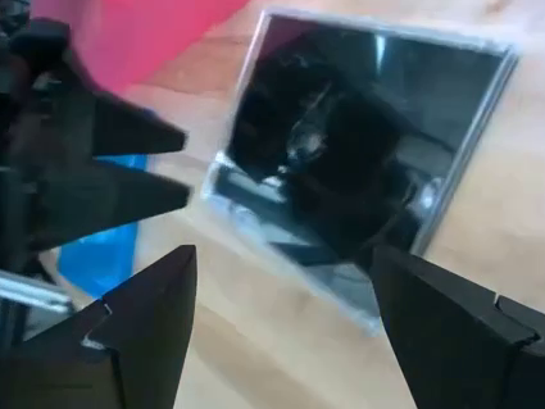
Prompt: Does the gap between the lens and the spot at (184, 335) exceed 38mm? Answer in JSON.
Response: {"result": true}

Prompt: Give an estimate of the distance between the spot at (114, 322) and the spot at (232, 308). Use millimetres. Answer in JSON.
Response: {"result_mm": 199}

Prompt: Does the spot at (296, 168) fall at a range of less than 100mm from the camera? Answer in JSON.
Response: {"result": false}

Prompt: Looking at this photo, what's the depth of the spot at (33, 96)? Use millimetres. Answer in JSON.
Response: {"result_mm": 198}

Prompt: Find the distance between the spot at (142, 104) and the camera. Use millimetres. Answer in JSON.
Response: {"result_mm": 355}

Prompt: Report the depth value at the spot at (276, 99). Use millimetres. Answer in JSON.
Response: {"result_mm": 245}

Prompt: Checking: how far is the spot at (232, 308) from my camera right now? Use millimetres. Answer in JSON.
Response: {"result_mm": 258}

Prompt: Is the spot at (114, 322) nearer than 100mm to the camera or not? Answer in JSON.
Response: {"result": true}

